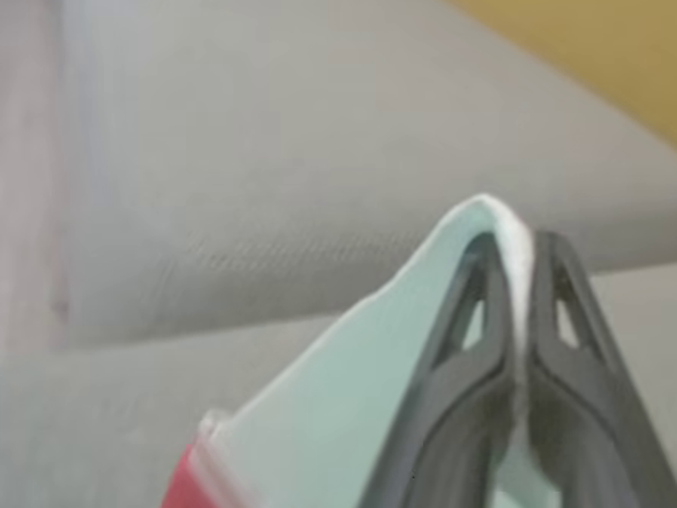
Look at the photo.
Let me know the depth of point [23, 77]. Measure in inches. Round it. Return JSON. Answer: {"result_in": 63}
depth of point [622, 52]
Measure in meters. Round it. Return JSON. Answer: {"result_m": 0.84}
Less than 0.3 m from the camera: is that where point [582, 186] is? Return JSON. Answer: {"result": false}
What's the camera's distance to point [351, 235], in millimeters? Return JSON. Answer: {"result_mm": 516}
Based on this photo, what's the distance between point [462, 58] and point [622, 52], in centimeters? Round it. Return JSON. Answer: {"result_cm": 21}
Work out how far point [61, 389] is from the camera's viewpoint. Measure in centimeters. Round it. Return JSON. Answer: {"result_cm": 33}
